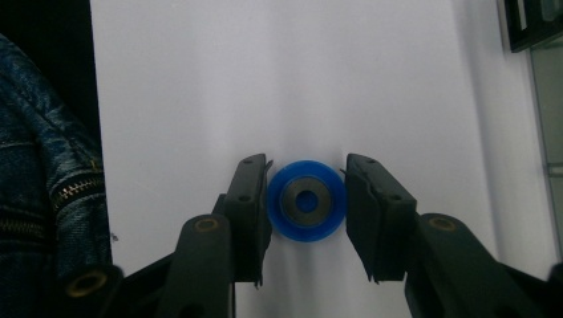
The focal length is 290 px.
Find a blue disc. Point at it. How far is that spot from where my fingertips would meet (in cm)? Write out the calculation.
Where the fingertips would meet: at (303, 175), depth ≈ 11.2 cm
Blue disc: at (306, 187), depth ≈ 10.2 cm
Forward = object depth − fingertip depth = 10.2 − 11.2 = -1.0 cm
Right of the fingertips ≈ 0.0 cm
Down from the fingertips ≈ 0.4 cm
Total distance = √(forward² + right² + down²) = √((-1.0)² + 0.0² + 0.4²) = 1.1 cm
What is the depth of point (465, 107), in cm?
11.2
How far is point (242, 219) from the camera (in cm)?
6.4
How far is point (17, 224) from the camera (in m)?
0.125
